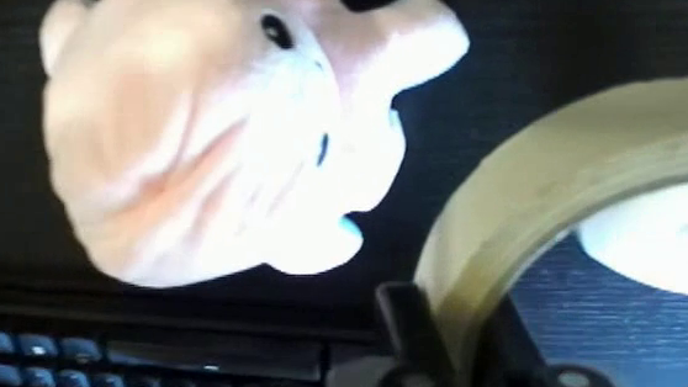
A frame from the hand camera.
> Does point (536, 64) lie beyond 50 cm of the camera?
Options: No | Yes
No
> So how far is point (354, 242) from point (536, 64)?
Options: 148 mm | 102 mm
102 mm
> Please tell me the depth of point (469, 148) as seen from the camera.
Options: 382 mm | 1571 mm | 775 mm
382 mm
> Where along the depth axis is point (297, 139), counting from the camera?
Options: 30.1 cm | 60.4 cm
30.1 cm
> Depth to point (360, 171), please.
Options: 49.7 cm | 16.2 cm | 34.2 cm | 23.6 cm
34.2 cm
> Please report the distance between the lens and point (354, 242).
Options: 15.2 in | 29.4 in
15.2 in
